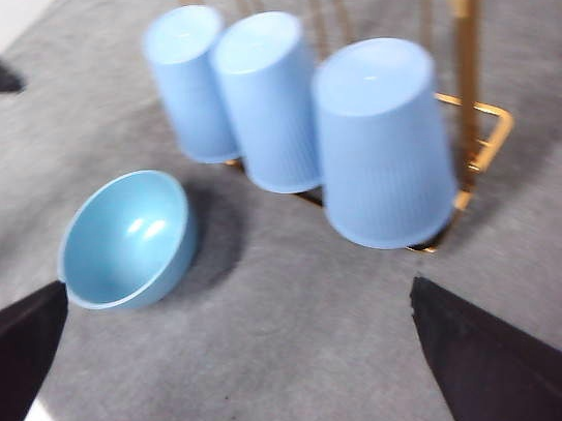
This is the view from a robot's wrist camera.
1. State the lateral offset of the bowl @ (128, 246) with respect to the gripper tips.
Left: 10.0 centimeters.
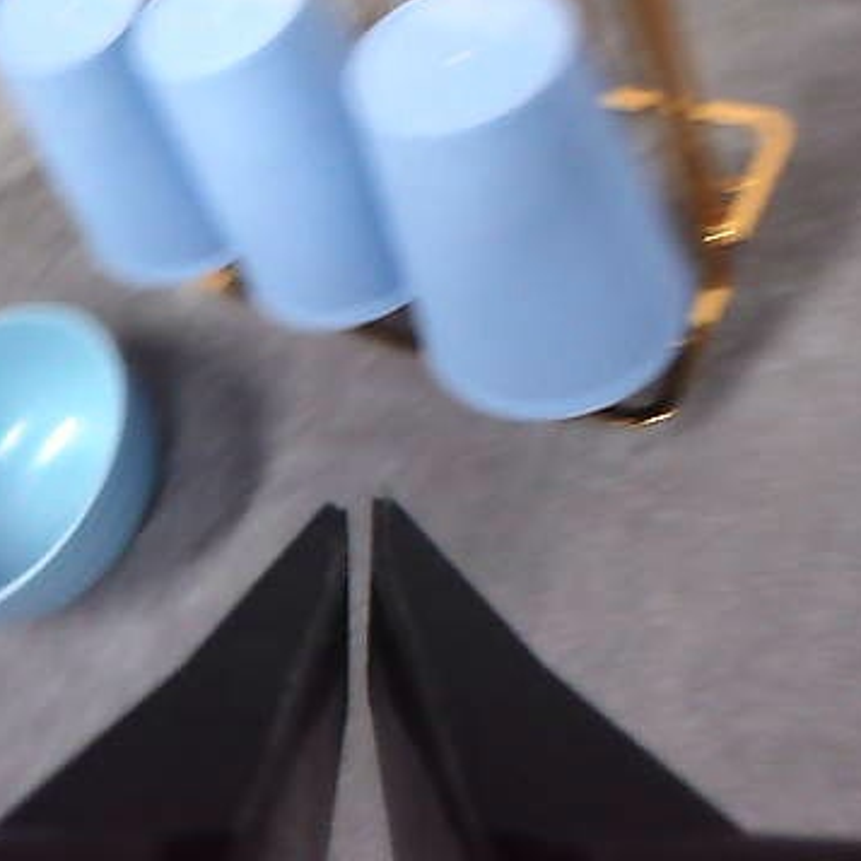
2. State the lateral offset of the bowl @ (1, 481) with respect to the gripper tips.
Left: 13.9 centimeters.
